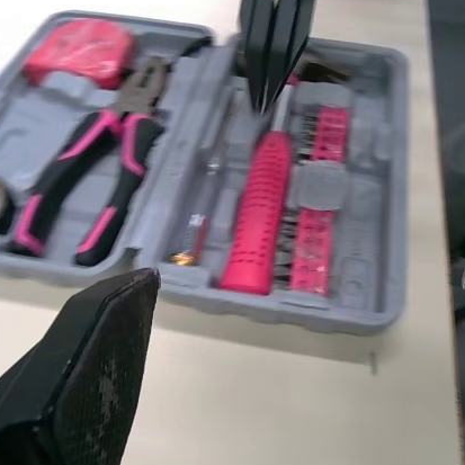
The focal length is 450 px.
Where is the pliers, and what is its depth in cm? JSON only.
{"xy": [275, 16], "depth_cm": 19.8}
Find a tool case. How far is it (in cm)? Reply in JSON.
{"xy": [15, 125], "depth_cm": 26.2}
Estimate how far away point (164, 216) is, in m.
0.21
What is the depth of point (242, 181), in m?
0.24
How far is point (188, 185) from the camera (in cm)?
22.6
